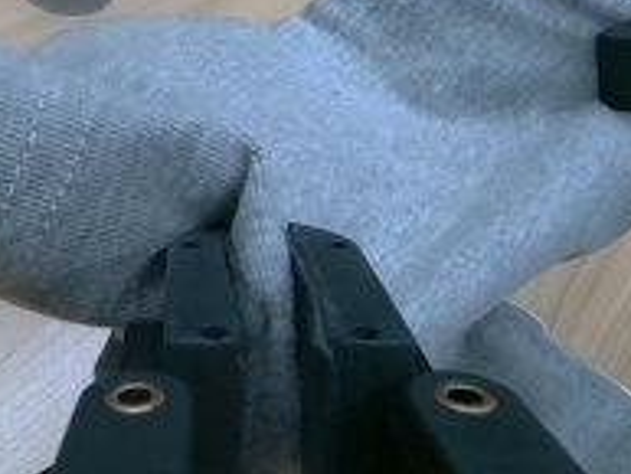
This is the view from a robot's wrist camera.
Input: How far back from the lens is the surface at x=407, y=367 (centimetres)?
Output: 7.6 centimetres
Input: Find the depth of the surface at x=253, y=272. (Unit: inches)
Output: 3.8 inches
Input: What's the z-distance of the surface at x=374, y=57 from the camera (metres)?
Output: 0.184 metres
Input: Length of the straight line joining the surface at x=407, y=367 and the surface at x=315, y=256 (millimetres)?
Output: 25 millimetres
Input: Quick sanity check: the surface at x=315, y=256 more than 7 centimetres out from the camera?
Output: Yes
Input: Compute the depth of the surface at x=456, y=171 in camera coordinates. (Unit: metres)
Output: 0.169 metres
